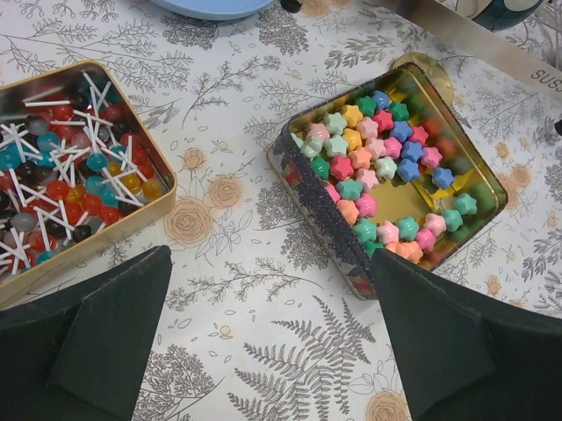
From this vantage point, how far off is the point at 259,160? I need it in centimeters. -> 31.8 cm
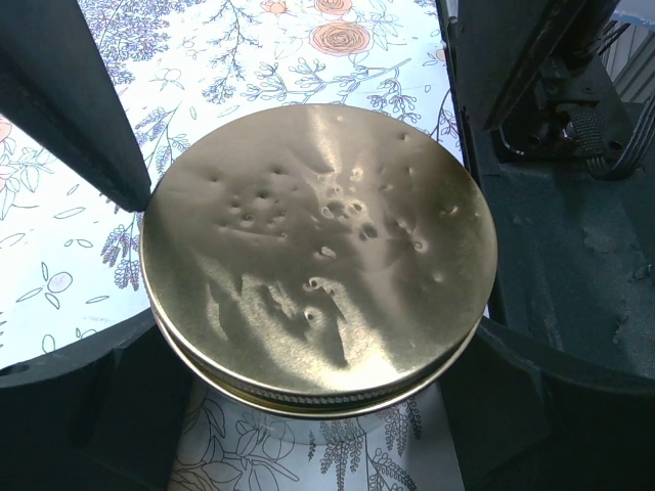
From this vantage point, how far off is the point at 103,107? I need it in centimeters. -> 8.3 cm
